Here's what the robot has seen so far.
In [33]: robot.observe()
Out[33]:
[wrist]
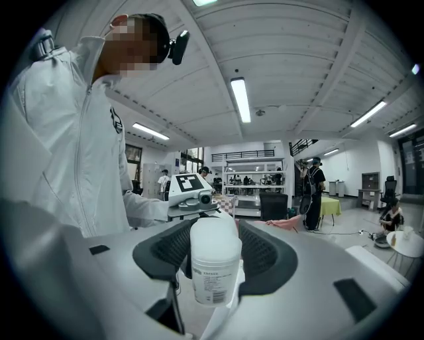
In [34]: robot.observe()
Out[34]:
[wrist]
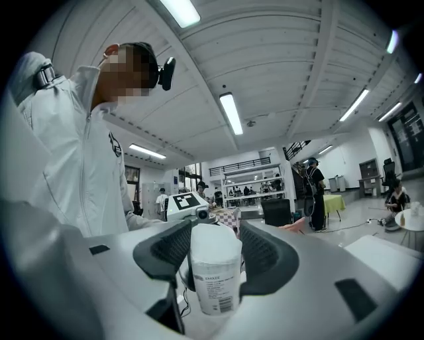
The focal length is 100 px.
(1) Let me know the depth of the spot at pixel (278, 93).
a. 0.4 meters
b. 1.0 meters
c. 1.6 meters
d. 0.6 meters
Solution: c. 1.6 meters
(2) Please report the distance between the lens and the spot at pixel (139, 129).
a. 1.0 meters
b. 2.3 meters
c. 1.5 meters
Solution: b. 2.3 meters
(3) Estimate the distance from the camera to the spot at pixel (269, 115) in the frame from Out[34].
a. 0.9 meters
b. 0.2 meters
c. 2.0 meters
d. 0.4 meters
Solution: c. 2.0 meters
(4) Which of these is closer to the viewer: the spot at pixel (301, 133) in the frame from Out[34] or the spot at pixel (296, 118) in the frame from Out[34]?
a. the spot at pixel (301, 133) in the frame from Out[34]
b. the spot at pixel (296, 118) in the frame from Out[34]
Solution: b. the spot at pixel (296, 118) in the frame from Out[34]
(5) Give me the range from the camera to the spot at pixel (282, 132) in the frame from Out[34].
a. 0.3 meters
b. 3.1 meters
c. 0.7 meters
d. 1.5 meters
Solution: b. 3.1 meters
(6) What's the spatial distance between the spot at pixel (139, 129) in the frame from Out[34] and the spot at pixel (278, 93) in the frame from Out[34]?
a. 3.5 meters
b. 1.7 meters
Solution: a. 3.5 meters
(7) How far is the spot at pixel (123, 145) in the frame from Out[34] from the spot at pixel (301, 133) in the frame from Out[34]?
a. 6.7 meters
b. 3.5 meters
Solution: a. 6.7 meters
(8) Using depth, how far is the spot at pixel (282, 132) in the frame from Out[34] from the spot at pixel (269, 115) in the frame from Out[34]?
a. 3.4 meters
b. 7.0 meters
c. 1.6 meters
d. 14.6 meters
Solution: c. 1.6 meters
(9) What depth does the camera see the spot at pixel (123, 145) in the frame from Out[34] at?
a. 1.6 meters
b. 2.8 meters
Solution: b. 2.8 meters
